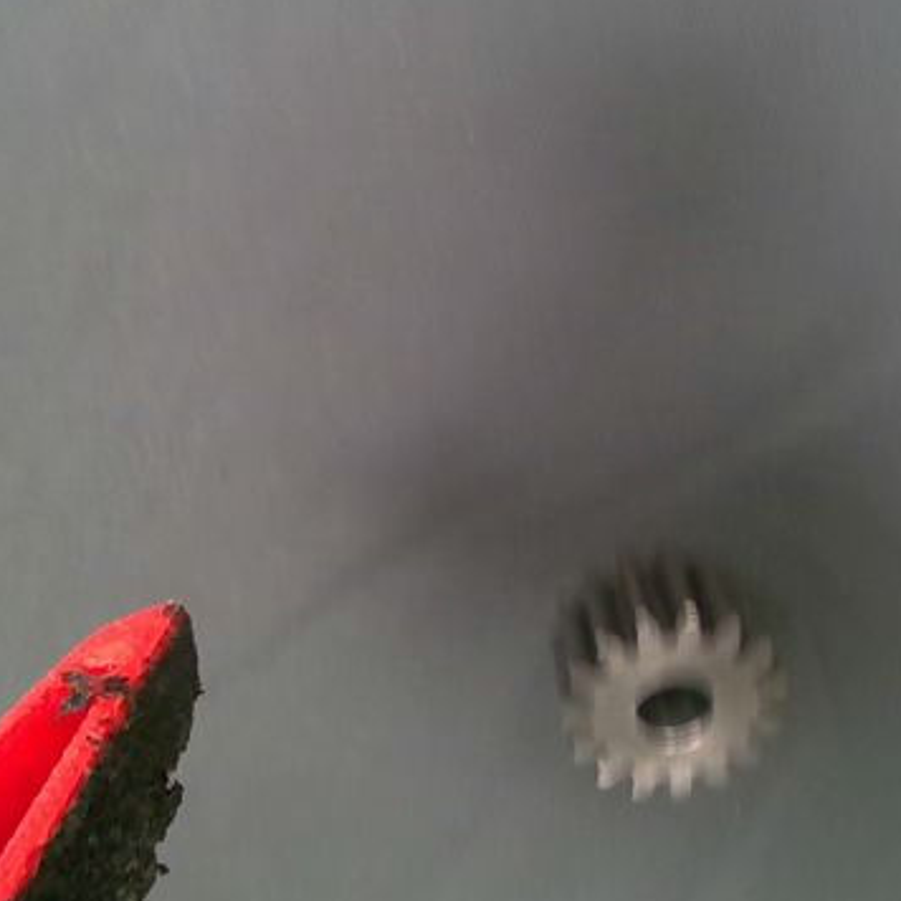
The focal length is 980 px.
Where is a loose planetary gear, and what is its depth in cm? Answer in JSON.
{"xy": [669, 679], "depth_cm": 18.1}
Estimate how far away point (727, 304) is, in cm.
17.5
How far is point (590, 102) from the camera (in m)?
0.161
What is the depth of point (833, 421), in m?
0.185
